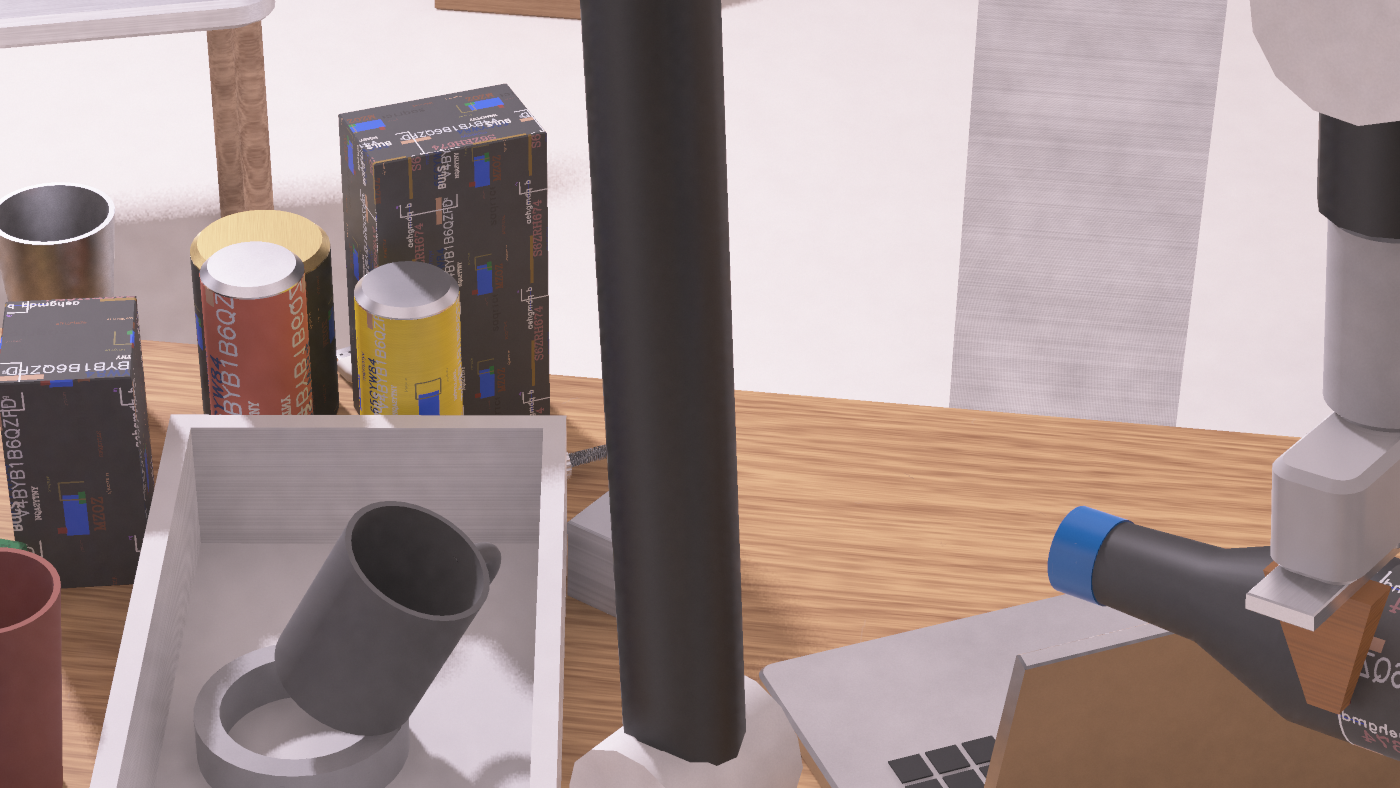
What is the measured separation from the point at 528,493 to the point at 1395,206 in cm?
77.8

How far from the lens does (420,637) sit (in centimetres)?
139.2

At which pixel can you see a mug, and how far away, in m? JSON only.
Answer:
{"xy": [372, 638], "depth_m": 1.393}

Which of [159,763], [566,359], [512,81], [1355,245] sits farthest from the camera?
[512,81]

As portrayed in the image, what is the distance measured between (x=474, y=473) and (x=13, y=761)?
293 millimetres

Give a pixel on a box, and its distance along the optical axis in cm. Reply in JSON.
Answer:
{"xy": [462, 223], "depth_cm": 161.6}

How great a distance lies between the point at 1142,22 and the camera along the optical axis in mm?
2475

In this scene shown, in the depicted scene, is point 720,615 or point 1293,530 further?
point 720,615

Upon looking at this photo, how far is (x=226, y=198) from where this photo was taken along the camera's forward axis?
3434 millimetres

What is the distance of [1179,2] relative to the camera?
246.2 centimetres

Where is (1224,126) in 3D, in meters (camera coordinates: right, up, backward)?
(0.619, 0.316, -3.682)

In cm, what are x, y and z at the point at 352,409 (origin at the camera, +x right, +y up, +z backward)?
(-19.2, -0.9, -172.0)

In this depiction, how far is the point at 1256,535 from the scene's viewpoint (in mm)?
1635

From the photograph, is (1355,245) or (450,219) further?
(450,219)

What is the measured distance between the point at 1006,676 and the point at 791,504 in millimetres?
188

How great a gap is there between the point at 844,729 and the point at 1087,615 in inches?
6.09

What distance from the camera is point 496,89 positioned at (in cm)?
164.5

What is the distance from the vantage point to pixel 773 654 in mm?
1544

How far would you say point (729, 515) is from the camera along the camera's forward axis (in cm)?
116.0
